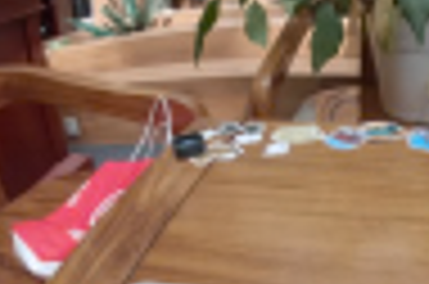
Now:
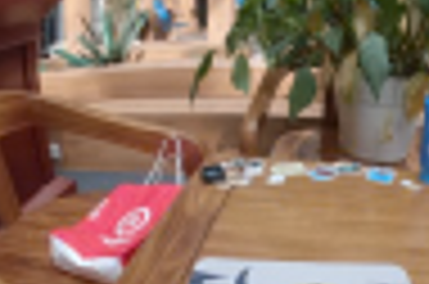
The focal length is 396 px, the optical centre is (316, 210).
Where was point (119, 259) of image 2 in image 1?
hidden
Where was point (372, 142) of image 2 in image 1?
[417, 99]
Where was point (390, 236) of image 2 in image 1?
out of view
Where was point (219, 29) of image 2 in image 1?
out of view
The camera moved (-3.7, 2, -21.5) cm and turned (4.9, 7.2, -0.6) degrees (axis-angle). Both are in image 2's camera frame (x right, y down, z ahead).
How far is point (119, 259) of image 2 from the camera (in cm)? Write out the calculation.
Match in image 1: hidden, so can't triangulate
Estimated depth ≈ 63.2 cm
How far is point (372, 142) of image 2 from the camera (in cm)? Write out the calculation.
Match in image 1: (417, 99)
Lens distortion: too large to triangulate
Estimated depth ≈ 112.3 cm
